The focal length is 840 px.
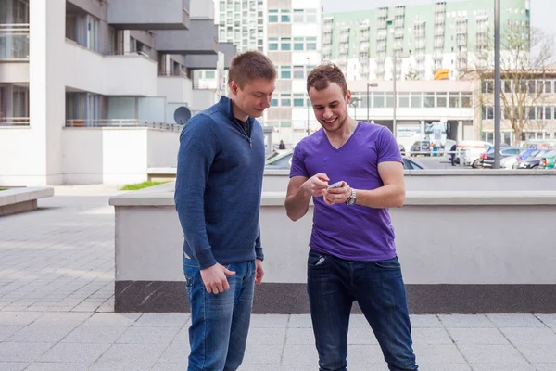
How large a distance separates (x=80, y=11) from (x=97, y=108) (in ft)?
14.0

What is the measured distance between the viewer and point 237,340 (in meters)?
3.92

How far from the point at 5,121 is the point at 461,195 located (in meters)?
24.9

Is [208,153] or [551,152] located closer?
[208,153]

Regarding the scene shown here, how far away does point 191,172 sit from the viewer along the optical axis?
11.7 ft

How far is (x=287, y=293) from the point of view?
7148mm

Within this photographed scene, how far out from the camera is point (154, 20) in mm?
36281

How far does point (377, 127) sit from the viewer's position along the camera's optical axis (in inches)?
158

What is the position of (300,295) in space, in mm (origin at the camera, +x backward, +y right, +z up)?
(-7141, 194, -937)

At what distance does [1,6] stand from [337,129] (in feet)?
90.6

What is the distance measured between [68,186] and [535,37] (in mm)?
43096

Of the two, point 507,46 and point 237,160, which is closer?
point 237,160

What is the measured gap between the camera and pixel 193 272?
147 inches

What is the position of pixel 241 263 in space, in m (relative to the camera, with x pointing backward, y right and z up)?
(-3.82, -0.17, -0.36)

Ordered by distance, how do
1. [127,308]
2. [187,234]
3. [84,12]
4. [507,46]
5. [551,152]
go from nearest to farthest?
1. [187,234]
2. [127,308]
3. [84,12]
4. [551,152]
5. [507,46]

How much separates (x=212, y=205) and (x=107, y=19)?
111 ft

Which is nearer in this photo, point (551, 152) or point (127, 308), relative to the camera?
point (127, 308)

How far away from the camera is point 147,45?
4397 centimetres

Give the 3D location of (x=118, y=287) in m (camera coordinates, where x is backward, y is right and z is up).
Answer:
(-7.22, -1.38, -0.88)

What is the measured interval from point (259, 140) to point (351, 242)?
2.11 ft

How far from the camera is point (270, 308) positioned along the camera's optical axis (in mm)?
7152

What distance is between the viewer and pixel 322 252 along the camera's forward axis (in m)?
3.98

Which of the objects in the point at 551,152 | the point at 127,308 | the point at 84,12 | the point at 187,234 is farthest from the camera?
the point at 551,152
